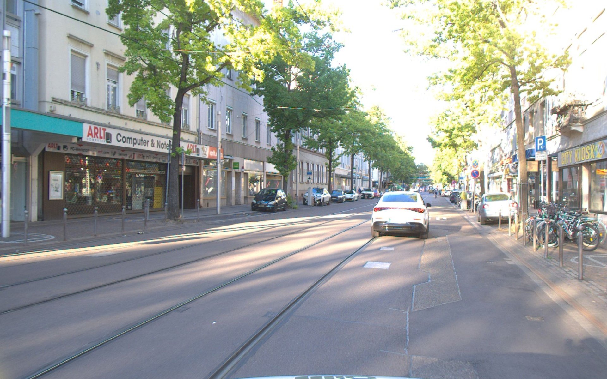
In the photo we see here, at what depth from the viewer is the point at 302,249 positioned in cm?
1307

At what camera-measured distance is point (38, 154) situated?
20940mm

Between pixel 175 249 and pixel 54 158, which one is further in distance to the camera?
pixel 54 158

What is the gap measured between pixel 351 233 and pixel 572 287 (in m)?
9.61

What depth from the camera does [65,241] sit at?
1537 cm

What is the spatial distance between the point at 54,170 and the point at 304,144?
3785 cm

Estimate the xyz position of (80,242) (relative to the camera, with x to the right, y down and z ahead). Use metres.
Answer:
(-6.86, 1.60, 15.37)

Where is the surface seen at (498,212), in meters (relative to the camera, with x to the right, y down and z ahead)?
(8.62, 1.12, 23.21)

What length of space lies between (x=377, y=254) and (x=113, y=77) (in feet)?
63.8

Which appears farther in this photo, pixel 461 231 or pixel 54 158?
pixel 54 158

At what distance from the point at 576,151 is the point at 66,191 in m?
24.5

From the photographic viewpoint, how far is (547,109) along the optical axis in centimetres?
3362

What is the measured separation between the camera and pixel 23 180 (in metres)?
20.8

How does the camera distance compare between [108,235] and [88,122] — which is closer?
[108,235]

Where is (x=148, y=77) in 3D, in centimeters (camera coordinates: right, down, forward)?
(-729, -475, 2328)

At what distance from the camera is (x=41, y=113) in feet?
59.6

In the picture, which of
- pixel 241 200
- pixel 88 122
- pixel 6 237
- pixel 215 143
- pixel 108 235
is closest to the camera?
pixel 6 237

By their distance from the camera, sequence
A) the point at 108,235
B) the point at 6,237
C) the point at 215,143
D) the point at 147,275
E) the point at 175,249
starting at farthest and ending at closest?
the point at 215,143
the point at 108,235
the point at 6,237
the point at 175,249
the point at 147,275

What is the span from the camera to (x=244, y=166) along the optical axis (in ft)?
144

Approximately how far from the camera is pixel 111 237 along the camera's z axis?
16.9 meters

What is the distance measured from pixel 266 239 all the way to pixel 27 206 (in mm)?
11127

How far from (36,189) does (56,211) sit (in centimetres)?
133

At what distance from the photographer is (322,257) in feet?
37.4
